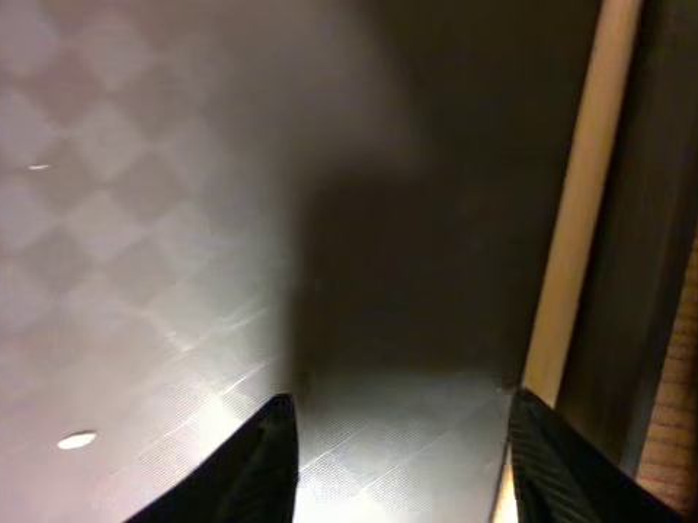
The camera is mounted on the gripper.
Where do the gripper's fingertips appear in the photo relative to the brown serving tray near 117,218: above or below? below
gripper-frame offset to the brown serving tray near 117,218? left by 6.0 centimetres, then up by 3.8 centimetres, then forward by 2.0 centimetres
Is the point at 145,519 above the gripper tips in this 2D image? no
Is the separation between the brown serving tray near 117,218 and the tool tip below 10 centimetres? yes
